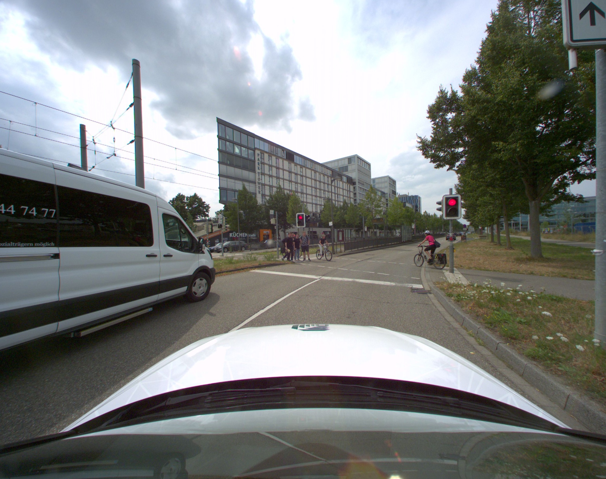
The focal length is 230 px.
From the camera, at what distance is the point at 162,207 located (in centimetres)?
434

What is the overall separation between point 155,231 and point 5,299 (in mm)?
2011

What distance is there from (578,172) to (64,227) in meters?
17.8

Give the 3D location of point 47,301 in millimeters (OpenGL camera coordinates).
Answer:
(-2906, -698, -2534)

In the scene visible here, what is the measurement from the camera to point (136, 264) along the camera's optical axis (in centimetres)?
371

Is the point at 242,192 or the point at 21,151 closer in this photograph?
the point at 21,151

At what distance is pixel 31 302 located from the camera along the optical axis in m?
2.39

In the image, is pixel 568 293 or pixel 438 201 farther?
pixel 438 201

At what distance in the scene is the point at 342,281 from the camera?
25.4ft

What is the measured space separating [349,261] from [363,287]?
7.37m

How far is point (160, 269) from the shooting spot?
4220 mm

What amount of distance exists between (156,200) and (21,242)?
2.00 metres

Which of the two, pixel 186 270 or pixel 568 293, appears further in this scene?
pixel 568 293

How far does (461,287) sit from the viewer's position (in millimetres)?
6128

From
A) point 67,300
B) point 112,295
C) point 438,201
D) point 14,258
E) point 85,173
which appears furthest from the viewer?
point 438,201

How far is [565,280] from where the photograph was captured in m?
7.23

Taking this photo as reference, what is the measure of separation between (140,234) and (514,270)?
12.6 meters

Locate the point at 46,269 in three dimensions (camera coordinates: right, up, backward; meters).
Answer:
(-2.96, -0.35, -2.57)

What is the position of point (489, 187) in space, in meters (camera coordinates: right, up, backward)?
(10.87, 3.00, -13.55)

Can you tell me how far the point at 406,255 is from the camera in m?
17.7

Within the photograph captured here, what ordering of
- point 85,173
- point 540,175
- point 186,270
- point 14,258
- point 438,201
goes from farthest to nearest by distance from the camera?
point 540,175 → point 438,201 → point 186,270 → point 85,173 → point 14,258

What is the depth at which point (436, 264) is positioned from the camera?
33.9ft

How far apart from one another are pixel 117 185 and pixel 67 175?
2.20 ft
